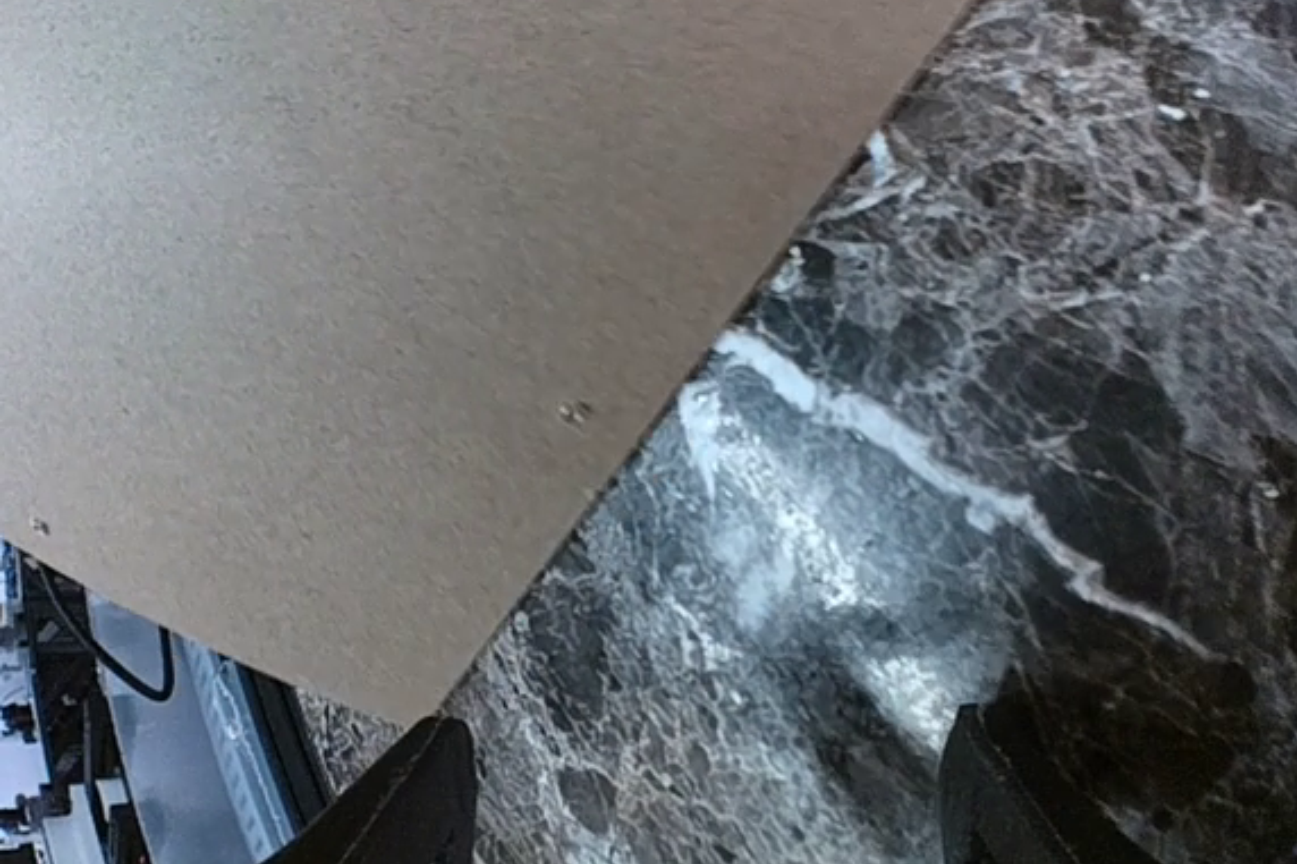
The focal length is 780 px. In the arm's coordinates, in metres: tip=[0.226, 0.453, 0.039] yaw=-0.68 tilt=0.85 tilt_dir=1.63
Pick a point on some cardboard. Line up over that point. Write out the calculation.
Cardboard: pixel (416, 132)
Spot straight below the gripper: (807, 713)
Gap right in the picture ≈ -0.040 m
Gap up in the picture ≈ 0.091 m
Picture right, in the arm's axes = (cos(yaw), sin(yaw)) = (cos(-0.68), sin(-0.68)) = (0.778, -0.629)
Picture up, in the arm's axes = (-sin(yaw), cos(yaw)) = (0.629, 0.778)
Move = gap right · picture right + gap up · picture up = -0.040 · (0.778, -0.629) + 0.091 · (0.629, 0.778) = (0.026, 0.096) m
Target = tip + move = (0.226, 0.453) + (0.026, 0.096) = (0.252, 0.549) m
Distance to move = √(0.026² + 0.096²) = 0.099 m
Lined up before the move (within 0.02 m)? 0.099 ≥ 0.02, so no
